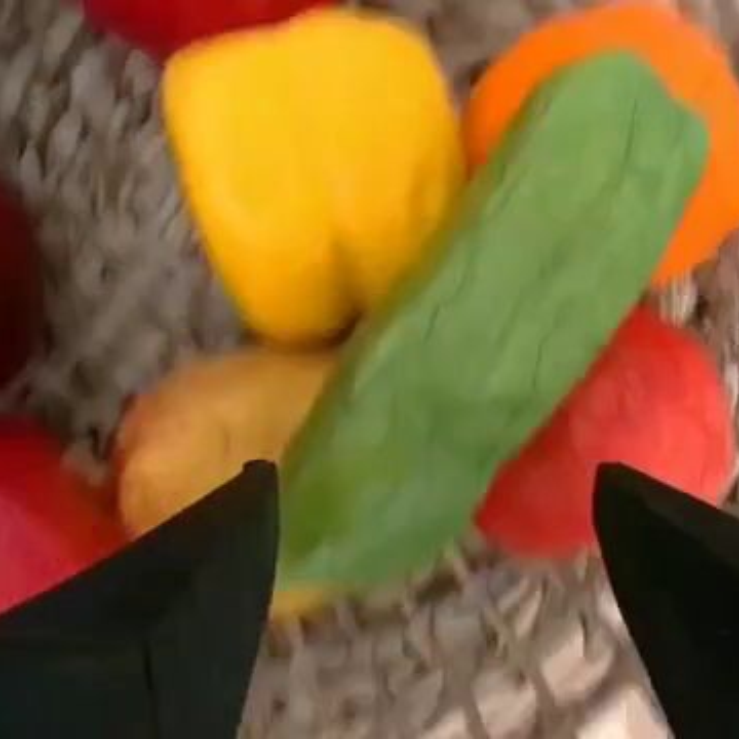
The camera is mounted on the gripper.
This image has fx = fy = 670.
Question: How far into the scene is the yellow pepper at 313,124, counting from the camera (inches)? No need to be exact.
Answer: Around 6 in.

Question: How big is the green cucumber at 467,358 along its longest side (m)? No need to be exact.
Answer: Probably 0.12 m.

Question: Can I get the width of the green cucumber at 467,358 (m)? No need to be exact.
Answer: I'd estimate 0.04 m.

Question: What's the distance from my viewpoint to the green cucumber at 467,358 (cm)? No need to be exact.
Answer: 13 cm or so.

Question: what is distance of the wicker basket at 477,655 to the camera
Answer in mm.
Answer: Estimated at 236 mm.

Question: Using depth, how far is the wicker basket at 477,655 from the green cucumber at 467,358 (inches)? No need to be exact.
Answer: Close to 6 in.

